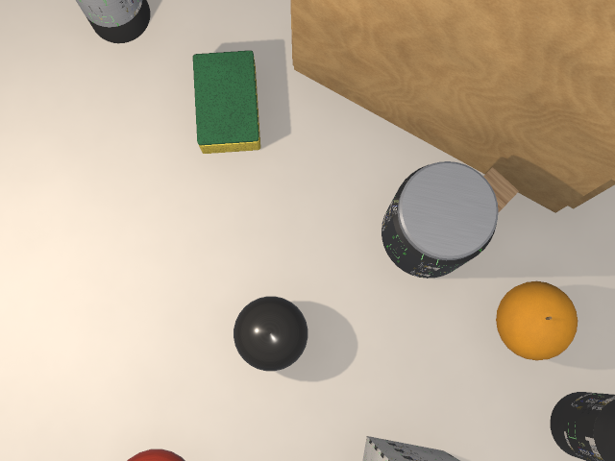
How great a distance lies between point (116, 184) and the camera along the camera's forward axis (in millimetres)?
794

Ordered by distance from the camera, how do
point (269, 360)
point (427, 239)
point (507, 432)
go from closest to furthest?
point (427, 239) → point (269, 360) → point (507, 432)

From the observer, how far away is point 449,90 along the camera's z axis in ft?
2.161

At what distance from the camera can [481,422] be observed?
0.760 metres

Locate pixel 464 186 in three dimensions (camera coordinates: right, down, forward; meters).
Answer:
(0.127, -0.035, 0.669)

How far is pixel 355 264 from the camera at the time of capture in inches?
30.82

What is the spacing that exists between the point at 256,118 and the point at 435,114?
166 mm

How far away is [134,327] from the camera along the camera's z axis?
772mm

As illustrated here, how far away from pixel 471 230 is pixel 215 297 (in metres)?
0.254

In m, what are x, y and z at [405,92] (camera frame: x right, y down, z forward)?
(0.084, -0.119, 0.713)

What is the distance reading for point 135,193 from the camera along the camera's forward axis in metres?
0.793

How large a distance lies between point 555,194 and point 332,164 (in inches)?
8.26

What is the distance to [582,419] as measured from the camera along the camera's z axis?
67.7 centimetres

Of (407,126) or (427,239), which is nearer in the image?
(427,239)

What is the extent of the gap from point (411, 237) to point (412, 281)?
0.415 feet

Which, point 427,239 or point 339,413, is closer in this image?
point 427,239

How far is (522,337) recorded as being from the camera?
716 millimetres
